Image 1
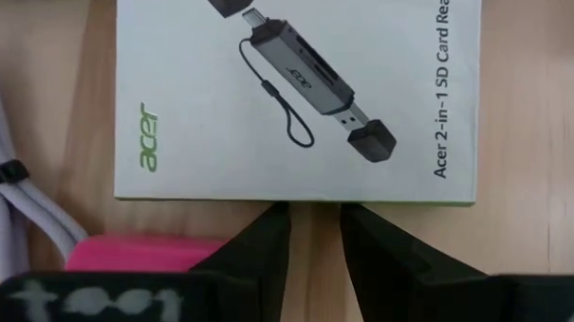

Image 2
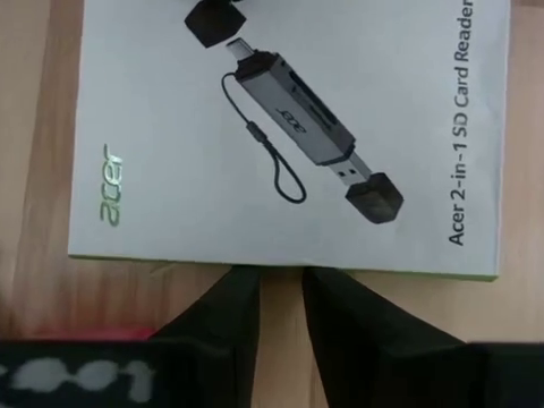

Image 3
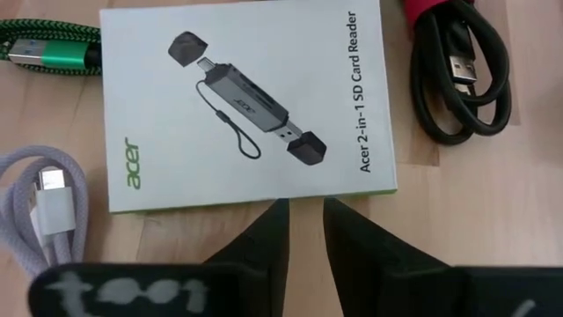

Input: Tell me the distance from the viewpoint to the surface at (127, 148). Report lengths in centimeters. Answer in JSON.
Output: {"estimate_cm": 10.2}
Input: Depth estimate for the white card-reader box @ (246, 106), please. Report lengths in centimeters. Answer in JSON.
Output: {"estimate_cm": 10.4}
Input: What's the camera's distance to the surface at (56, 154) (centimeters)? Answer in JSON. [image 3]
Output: {"estimate_cm": 11.4}
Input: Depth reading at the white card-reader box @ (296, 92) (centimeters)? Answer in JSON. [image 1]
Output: {"estimate_cm": 9.3}
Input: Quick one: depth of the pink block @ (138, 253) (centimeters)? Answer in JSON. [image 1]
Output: {"estimate_cm": 8.5}
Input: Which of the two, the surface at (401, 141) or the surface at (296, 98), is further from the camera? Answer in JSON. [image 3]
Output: {"estimate": "surface at (401, 141)"}
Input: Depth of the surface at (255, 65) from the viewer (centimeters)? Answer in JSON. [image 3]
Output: {"estimate_cm": 10.6}
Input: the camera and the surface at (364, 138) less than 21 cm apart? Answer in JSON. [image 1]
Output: {"estimate": true}
